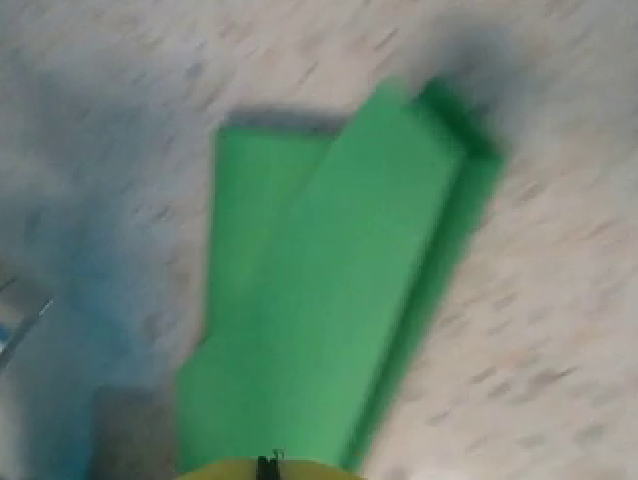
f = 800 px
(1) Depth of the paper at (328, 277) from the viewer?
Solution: I'd estimate 17.2 cm.
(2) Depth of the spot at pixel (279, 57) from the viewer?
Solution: I'd estimate 18.7 cm.
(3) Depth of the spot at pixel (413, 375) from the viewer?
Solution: I'd estimate 17.0 cm.
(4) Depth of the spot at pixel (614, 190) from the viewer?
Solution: I'd estimate 14.3 cm.
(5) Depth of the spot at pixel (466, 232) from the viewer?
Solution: I'd estimate 15.9 cm.
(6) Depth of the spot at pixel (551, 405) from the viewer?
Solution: I'd estimate 15.2 cm.
